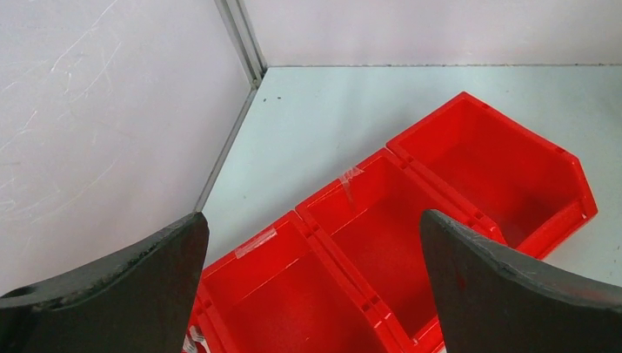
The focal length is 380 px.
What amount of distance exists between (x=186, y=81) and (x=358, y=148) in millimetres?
262

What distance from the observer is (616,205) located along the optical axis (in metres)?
0.39

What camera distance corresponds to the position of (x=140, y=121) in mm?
456

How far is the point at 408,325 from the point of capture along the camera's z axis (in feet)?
1.20

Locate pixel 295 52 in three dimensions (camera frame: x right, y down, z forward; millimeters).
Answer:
(-27, -215, 648)

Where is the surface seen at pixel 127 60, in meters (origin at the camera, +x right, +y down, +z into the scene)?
(-0.211, -0.133, 0.429)

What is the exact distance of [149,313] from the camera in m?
0.10

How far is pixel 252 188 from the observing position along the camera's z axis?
0.51m

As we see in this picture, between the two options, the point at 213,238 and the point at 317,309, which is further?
the point at 213,238

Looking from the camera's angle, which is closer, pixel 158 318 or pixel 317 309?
pixel 158 318

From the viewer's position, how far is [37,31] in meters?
0.33

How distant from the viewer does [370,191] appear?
42.6 cm

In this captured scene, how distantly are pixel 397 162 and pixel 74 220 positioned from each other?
1.107 feet

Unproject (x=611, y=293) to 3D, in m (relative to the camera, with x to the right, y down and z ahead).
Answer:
(0.055, 0.021, 0.067)

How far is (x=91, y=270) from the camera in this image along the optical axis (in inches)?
3.49

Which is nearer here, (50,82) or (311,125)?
(50,82)

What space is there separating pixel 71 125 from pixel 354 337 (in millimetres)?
348

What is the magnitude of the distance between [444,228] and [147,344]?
9.3 centimetres

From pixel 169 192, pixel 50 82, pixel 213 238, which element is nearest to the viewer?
pixel 50 82

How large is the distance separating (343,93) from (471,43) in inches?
8.05

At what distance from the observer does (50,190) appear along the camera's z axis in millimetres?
356

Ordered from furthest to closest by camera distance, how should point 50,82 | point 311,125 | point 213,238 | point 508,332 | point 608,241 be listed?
point 311,125 > point 213,238 > point 608,241 > point 50,82 > point 508,332

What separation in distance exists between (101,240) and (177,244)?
1.173 ft
